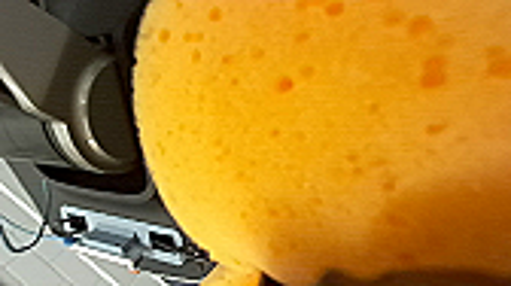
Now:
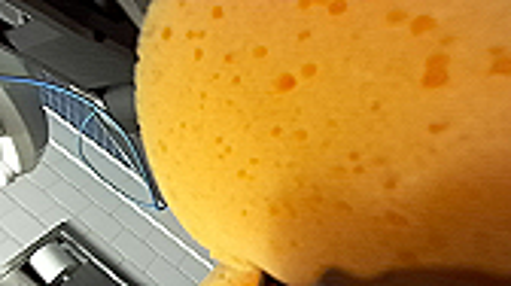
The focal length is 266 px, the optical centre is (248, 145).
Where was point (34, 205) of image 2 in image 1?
out of view
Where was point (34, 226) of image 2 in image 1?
out of view
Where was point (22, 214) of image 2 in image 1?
out of view
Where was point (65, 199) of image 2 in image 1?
out of view
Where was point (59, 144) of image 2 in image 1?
out of view
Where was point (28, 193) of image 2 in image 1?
out of view
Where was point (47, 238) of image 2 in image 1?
out of view
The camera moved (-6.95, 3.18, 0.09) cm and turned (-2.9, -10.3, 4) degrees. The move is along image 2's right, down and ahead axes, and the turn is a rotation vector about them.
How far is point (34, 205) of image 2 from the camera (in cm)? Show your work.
Match in image 1: out of view, so can't triangulate
Estimated depth: about 101.0 cm
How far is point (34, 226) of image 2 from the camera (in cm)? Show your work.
Match in image 1: out of view, so can't triangulate
Estimated depth: about 97.2 cm
